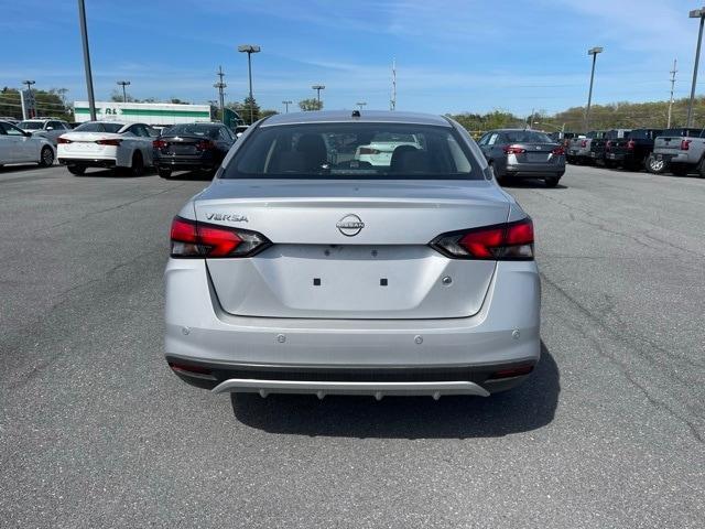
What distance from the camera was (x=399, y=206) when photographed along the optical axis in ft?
8.71

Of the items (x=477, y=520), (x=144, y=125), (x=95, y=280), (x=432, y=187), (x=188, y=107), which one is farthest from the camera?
(x=188, y=107)

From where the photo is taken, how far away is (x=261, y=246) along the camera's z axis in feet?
8.81

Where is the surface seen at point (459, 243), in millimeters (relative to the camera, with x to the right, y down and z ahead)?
(482, -96, 2674)

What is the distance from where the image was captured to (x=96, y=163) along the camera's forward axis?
1720cm

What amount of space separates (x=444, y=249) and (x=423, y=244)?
0.10 metres

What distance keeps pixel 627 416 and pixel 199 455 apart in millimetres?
2308

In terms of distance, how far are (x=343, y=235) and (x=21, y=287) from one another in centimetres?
441

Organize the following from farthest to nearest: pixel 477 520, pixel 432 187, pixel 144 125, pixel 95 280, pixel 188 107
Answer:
pixel 188 107 > pixel 144 125 > pixel 95 280 > pixel 432 187 > pixel 477 520

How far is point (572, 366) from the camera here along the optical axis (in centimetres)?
398

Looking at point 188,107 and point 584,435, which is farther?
point 188,107

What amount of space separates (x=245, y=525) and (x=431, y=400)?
143 centimetres

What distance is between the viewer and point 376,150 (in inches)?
150

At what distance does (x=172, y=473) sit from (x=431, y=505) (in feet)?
3.90

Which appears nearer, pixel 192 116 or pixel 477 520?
pixel 477 520

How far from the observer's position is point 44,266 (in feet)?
21.5

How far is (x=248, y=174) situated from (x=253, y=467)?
1536mm

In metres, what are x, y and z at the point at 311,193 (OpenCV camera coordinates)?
(-0.19, -0.33, 2.75)

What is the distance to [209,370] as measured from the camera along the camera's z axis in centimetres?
276

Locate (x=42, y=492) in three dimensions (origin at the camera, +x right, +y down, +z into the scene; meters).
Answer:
(-1.35, 0.99, 2.59)

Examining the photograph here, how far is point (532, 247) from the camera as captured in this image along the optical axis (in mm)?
2879

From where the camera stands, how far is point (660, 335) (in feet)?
15.1

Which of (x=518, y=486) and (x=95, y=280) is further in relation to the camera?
(x=95, y=280)
